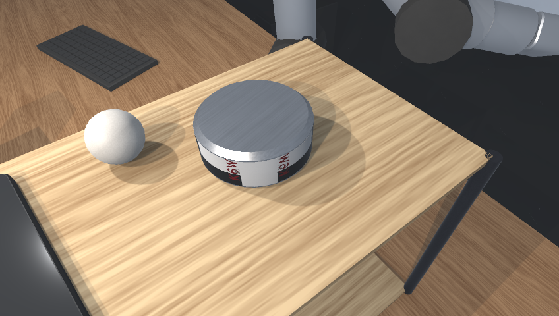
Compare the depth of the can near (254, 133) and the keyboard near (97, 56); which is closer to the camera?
The can.

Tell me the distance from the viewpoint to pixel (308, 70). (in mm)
335 millimetres.

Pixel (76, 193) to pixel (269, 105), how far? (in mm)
149 millimetres.

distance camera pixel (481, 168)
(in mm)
263 millimetres.

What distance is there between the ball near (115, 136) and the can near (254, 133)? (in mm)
94 millimetres.

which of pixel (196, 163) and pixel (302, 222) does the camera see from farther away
Pixel (196, 163).

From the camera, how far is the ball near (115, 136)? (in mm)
232 millimetres.

